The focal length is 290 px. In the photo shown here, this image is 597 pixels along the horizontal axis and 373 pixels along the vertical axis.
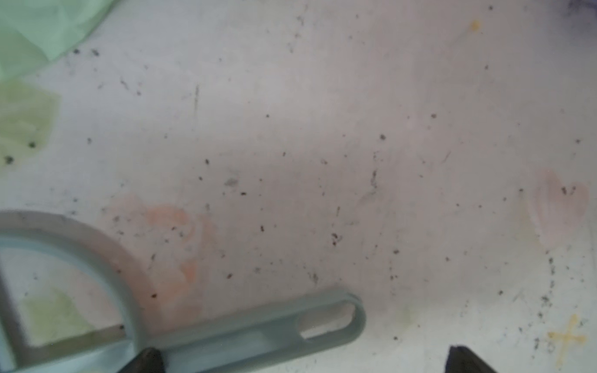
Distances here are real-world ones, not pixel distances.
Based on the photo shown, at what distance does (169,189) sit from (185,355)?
57 millimetres

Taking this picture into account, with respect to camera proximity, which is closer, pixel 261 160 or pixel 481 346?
pixel 261 160

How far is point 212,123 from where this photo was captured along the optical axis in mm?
99

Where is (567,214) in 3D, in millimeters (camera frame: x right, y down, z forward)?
(126, 12, 134)

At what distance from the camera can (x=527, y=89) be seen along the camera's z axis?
12.2 cm

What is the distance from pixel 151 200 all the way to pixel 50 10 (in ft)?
0.178

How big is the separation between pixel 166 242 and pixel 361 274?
0.243ft

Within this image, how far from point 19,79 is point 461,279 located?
17.2 centimetres

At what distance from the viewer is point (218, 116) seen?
9.9cm

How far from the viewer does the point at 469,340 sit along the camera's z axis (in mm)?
130

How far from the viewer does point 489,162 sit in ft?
0.401

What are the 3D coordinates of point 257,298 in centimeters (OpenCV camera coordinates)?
(-1.6, 3.9, 10.9)

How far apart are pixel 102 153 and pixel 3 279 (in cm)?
4.8

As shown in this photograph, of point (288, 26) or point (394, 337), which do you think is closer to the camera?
point (288, 26)

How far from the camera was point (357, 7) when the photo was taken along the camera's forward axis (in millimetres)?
105

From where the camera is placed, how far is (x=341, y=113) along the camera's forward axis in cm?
10.7

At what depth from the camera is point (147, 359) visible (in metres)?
0.081

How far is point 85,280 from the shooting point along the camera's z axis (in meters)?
0.096

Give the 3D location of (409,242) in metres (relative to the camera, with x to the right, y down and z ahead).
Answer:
(0.046, 0.022, 0.119)

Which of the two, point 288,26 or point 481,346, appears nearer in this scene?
point 288,26

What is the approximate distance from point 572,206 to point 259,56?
15.4 cm
